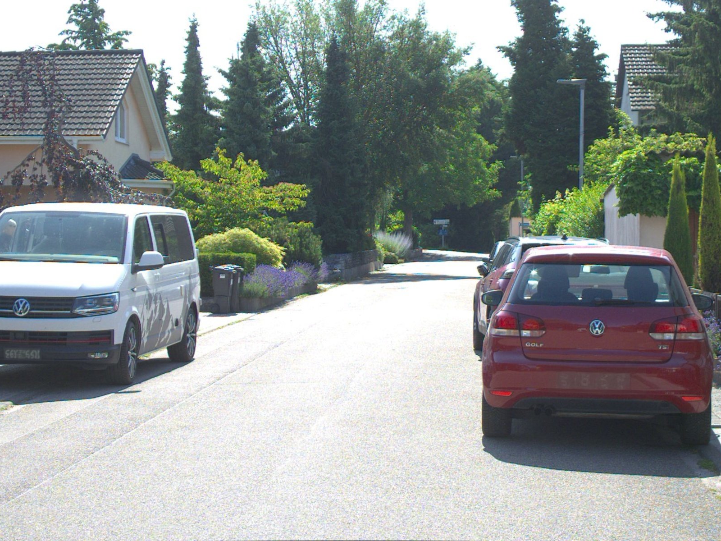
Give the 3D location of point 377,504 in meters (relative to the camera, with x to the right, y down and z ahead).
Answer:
(0.10, 1.37, 9.13)

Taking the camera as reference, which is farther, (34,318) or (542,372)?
(34,318)

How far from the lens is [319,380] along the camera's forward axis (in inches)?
648

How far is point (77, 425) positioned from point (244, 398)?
218 centimetres

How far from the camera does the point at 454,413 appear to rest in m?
13.6

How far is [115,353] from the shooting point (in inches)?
621

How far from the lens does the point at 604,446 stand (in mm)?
11763

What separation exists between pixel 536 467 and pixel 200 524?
299cm

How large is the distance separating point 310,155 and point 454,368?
39.5 m

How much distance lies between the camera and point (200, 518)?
345 inches

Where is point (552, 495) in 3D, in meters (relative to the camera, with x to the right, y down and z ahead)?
(1.19, 1.38, 9.56)

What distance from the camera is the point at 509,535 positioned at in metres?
8.25

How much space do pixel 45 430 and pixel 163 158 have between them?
32.5 metres

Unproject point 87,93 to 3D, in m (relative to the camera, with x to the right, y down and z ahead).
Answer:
(-7.12, -4.57, 40.10)

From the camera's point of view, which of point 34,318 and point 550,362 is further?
point 34,318

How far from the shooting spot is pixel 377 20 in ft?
195

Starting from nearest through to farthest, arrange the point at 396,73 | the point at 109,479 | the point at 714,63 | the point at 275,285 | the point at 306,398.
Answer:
the point at 109,479, the point at 306,398, the point at 275,285, the point at 714,63, the point at 396,73

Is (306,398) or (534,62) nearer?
(306,398)

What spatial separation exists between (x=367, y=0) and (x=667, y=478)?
166ft

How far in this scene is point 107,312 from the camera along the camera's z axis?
15.8m

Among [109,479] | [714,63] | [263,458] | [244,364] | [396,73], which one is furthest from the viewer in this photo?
[396,73]

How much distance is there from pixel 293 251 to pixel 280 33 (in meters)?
26.0

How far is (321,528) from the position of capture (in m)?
8.29
